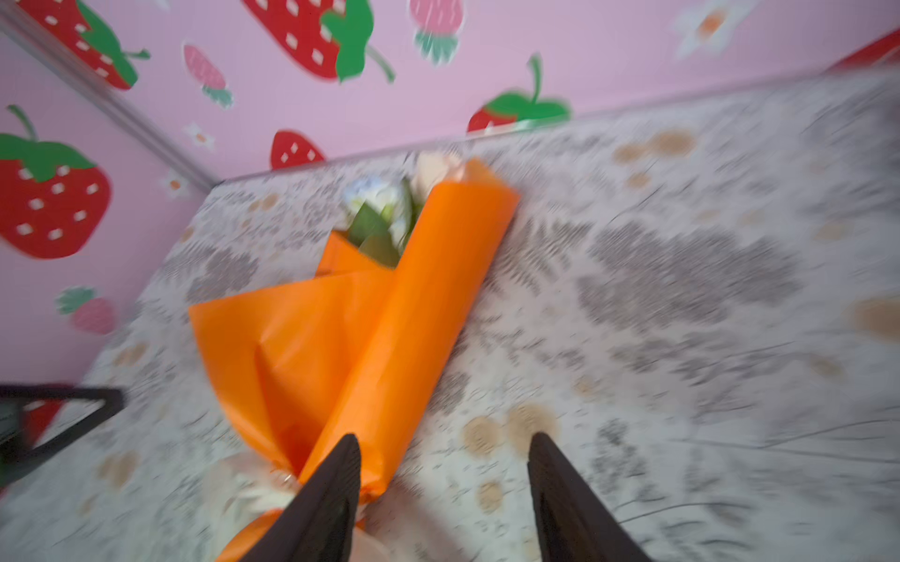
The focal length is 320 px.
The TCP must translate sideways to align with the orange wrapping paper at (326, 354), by 10.1 cm left.
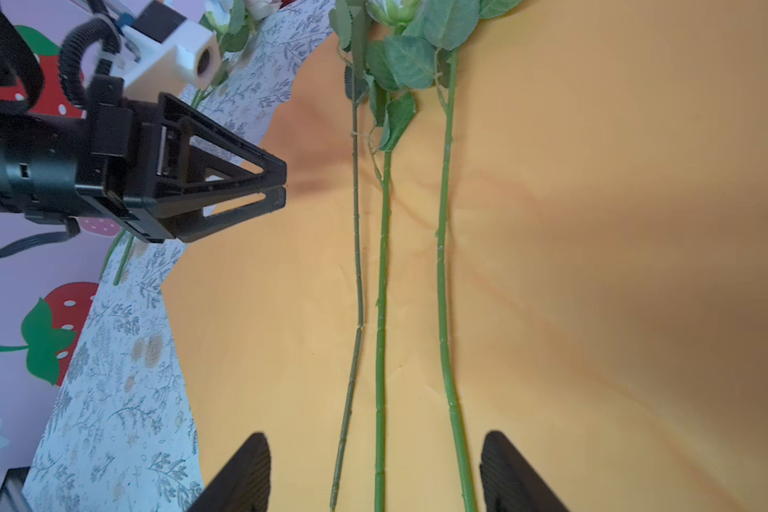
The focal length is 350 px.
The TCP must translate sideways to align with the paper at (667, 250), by 15.2 cm right.
